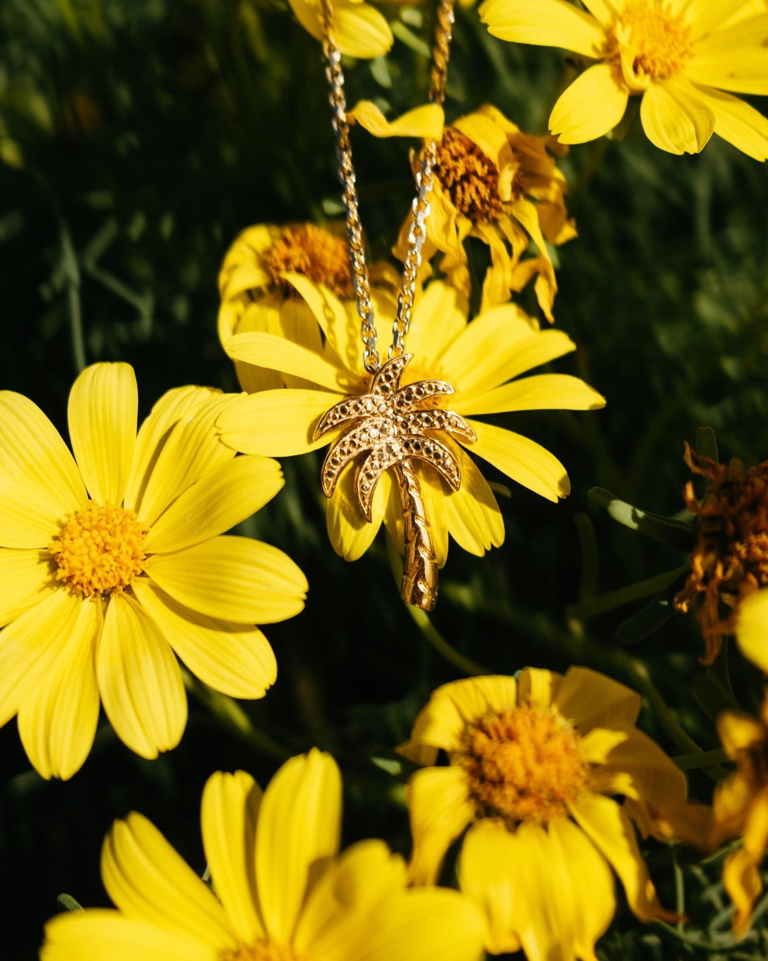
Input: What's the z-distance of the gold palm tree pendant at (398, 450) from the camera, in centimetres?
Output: 17.7 centimetres
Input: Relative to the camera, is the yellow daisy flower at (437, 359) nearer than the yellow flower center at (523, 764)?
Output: No
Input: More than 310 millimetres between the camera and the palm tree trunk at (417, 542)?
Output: No
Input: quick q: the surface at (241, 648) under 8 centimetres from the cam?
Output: No
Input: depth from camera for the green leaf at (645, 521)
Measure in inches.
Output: 6.6 inches
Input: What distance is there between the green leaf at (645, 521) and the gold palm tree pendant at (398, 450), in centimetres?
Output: 3.5 centimetres
